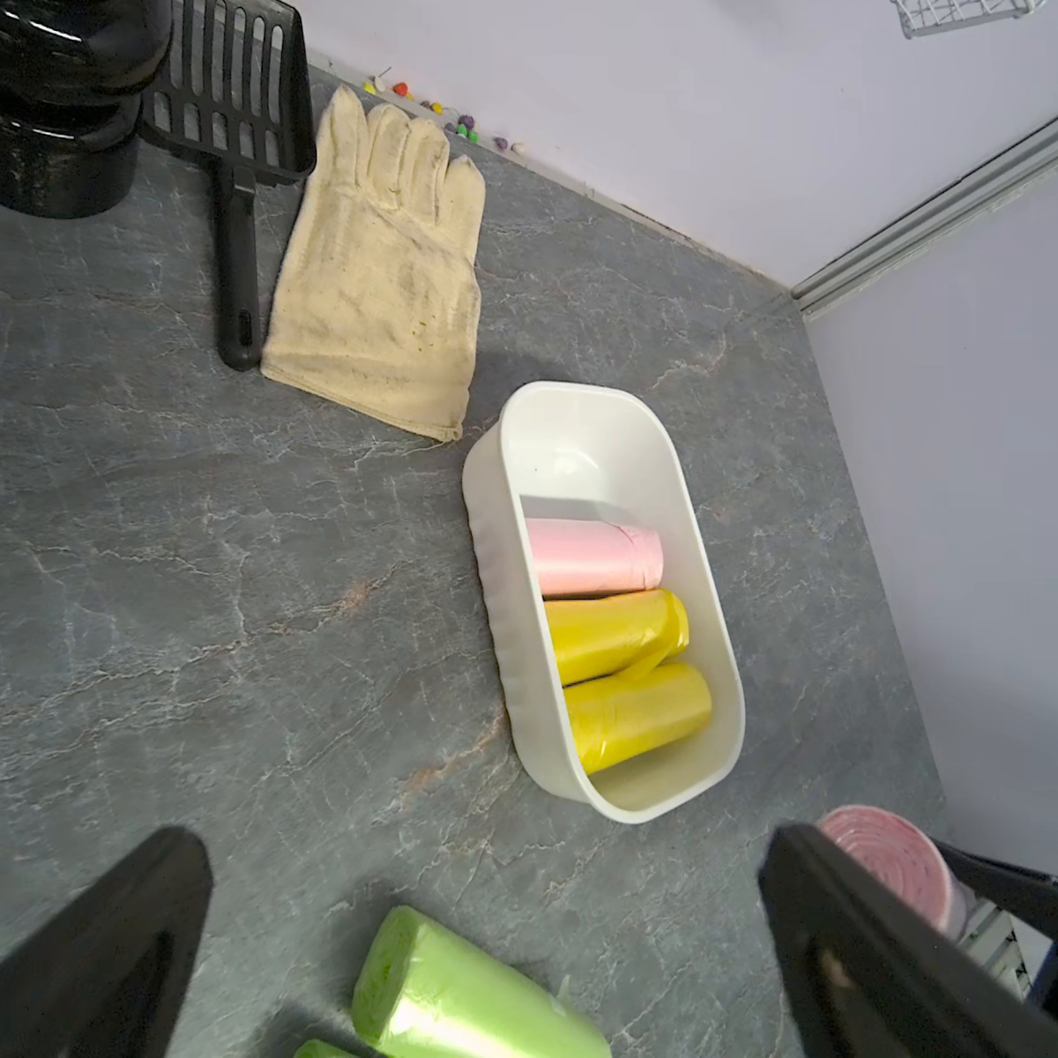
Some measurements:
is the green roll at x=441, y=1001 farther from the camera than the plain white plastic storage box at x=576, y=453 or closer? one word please Closer
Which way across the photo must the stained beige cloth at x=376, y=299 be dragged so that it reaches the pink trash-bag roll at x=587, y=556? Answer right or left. Right
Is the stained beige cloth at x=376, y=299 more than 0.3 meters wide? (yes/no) No
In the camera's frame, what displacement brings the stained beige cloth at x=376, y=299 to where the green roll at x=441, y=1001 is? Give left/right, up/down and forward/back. 0.050 meters to the right, then 0.333 meters down, then 0.131 meters back
